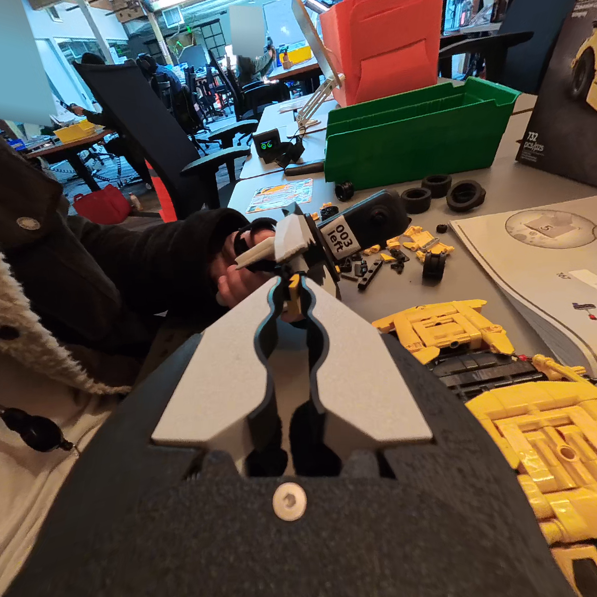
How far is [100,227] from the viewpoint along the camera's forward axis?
376 mm

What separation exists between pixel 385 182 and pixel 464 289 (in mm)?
302

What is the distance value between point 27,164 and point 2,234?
0.281 ft

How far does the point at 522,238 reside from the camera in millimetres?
333

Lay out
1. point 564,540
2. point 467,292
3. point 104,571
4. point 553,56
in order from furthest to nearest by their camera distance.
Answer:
point 553,56
point 467,292
point 564,540
point 104,571

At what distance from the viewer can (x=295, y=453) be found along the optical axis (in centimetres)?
20.8

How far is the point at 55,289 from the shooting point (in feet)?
0.883

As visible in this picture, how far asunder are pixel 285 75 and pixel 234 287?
2.753 m

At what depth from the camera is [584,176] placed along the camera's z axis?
39.2cm

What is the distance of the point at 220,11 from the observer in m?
4.937

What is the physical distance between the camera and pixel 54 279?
0.882 feet

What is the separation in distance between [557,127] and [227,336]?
56.3 centimetres

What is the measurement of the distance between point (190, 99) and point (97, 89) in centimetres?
349.5

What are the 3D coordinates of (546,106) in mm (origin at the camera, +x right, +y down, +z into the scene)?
(356, -274, 418)

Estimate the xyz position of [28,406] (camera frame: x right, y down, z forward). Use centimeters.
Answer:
(-24.1, 9.7, 24.2)

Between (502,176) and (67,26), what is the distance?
7512mm

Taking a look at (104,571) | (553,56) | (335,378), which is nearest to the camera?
(104,571)

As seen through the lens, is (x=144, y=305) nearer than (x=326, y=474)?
No

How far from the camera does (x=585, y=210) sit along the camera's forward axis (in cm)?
34.7

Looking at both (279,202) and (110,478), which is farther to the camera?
(279,202)

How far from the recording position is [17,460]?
222 mm

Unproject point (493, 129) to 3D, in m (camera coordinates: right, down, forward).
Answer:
(0.304, -0.261, 0.451)

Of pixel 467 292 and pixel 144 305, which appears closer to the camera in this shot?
pixel 467 292
